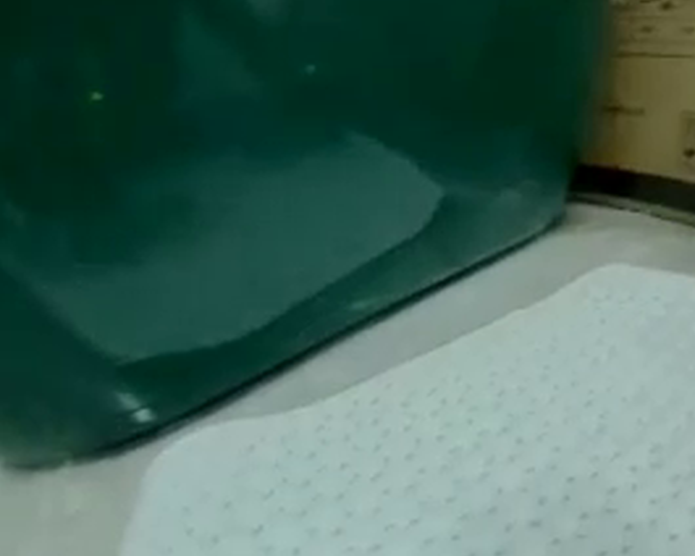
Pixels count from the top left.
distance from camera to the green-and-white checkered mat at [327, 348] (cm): no green-and-white checkered mat in view
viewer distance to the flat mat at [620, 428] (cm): 19.0
